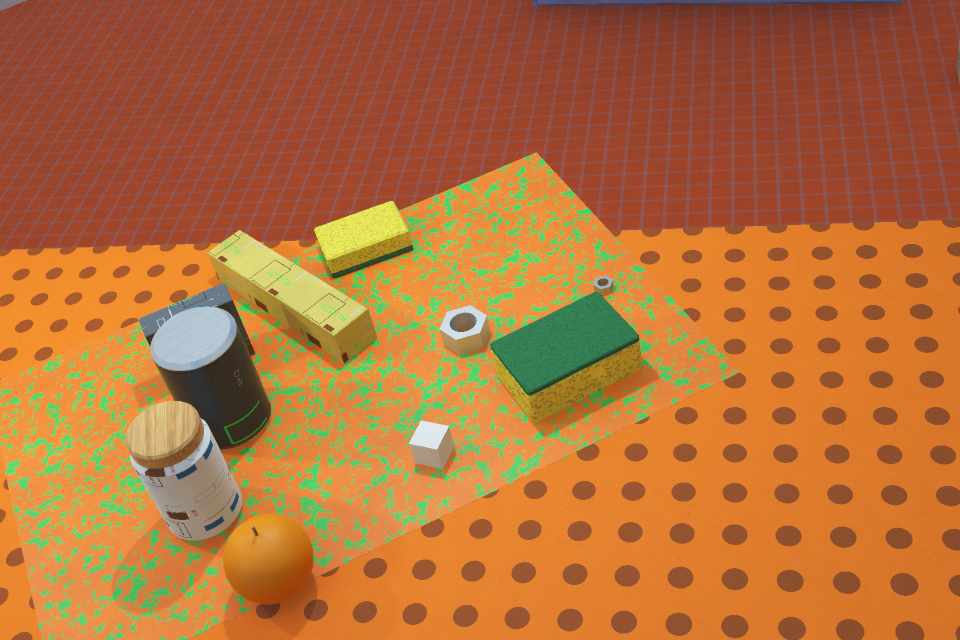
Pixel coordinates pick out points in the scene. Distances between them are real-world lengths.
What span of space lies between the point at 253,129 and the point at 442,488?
199.1 cm

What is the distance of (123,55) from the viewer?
3.183 metres

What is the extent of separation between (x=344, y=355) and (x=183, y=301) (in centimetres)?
15.3

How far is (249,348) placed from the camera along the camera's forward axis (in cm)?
113.4

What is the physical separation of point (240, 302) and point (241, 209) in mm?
1458

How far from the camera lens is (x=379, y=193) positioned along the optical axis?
2.572 meters

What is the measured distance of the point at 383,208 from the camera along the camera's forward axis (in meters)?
1.223

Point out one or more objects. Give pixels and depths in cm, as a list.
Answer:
- nut (462, 322): 111.3 cm
- box (293, 296): 113.3 cm

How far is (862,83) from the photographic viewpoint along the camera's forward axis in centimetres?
256.3

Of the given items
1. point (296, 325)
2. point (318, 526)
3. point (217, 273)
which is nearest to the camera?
point (318, 526)

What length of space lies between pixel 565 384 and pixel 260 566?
0.948ft

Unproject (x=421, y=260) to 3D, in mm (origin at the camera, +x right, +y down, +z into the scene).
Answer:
(-58, -59, 1198)

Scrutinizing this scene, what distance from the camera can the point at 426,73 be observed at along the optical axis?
2875 millimetres

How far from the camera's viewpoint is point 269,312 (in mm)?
1176

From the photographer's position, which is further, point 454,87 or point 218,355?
point 454,87

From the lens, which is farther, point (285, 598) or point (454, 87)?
point (454, 87)

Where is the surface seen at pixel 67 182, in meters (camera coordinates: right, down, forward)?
(-0.950, -0.317, 2.801)

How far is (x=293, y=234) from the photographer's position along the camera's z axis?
2.521 meters
